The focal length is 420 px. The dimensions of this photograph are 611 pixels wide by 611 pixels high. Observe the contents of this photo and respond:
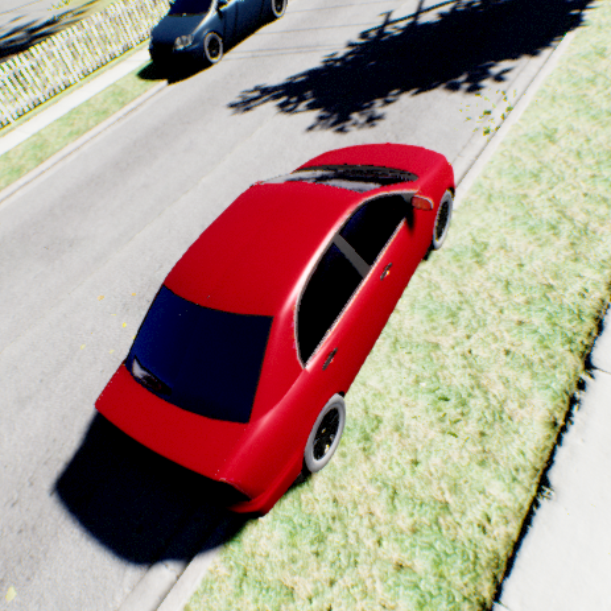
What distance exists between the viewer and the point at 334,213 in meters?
3.75

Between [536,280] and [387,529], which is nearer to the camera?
[387,529]

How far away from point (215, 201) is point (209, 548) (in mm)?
5455

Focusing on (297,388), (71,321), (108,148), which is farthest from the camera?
(108,148)

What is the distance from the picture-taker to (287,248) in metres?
3.54

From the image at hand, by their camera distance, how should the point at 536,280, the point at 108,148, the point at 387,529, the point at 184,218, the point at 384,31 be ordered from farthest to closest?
the point at 384,31 → the point at 108,148 → the point at 184,218 → the point at 536,280 → the point at 387,529

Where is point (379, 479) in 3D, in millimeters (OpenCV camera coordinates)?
(640, 1541, 3722)

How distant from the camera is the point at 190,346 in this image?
11.0 feet

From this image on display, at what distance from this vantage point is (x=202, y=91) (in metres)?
10.7

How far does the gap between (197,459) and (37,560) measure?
2.46 metres

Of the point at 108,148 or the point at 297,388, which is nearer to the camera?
the point at 297,388

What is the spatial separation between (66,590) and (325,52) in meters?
11.5

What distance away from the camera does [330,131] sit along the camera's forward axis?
26.4ft

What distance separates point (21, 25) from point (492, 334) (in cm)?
2840

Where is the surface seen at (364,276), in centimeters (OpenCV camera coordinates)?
(52, -25, 384)

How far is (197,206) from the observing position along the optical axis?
7.31 meters

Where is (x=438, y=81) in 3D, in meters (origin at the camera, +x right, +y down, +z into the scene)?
(2.54, -4.32, 8.48)

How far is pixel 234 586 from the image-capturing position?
3.36 meters

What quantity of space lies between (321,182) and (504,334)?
2.43m

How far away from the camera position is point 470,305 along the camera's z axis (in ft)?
15.6

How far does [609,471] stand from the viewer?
3.48 metres

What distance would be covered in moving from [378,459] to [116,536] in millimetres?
2604
